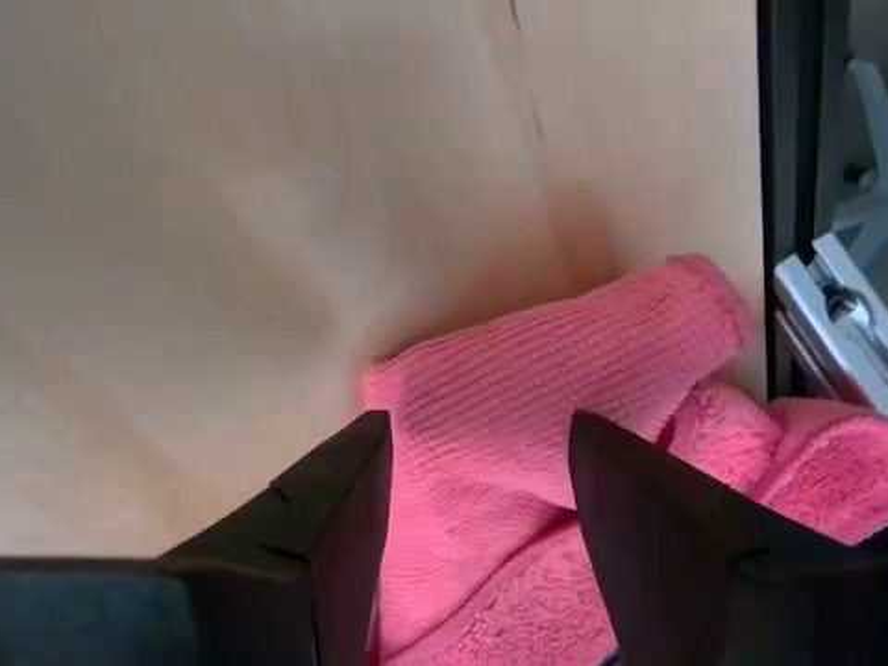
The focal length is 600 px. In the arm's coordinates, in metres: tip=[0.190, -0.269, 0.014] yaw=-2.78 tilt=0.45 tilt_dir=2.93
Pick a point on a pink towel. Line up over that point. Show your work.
Pink towel: at (485, 435)
Where the gripper would land: (472, 419)
Offset right in the image ~ 0.002 m
Offset up in the image ~ -0.003 m
Image right, in the arm's axes = (cos(yaw), sin(yaw)) = (cos(-2.78), sin(-2.78)) = (-0.935, -0.354)
Image up, in the arm's axes = (-sin(yaw), cos(yaw)) = (0.354, -0.935)
Move = offset right * image right + offset up * image up = 0.002 * (-0.935, -0.354) + (-0.003) * (0.354, -0.935) = (-0.003, 0.002) m
Target = tip + move = (0.190, -0.269) + (-0.003, 0.002) = (0.187, -0.267) m
Distance to move = sqrt((-0.003)**2 + 0.002**2) = 0.004 m
Lined up to begin with (within 0.02 m)? 0.004 < 0.02, so yes
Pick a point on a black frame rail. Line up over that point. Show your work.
Black frame rail: at (790, 185)
Where the gripper would land: (472, 419)
Offset right in the image ~ 0.091 m
Offset up in the image ~ 0.029 m
Image right, in the arm's axes = (cos(yaw), sin(yaw)) = (cos(-2.78), sin(-2.78)) = (-0.935, -0.354)
Image up, in the arm's axes = (-sin(yaw), cos(yaw)) = (0.354, -0.935)
Move = offset right * image right + offset up * image up = 0.091 * (-0.935, -0.354) + 0.029 * (0.354, -0.935) = (-0.075, -0.059) m
Target = tip + move = (0.190, -0.269) + (-0.075, -0.059) = (0.115, -0.328) m
Distance to move = sqrt((-0.075)**2 + (-0.059)**2) = 0.095 m
Lined up to begin with (within 0.02 m)? 0.095 >= 0.02, so no
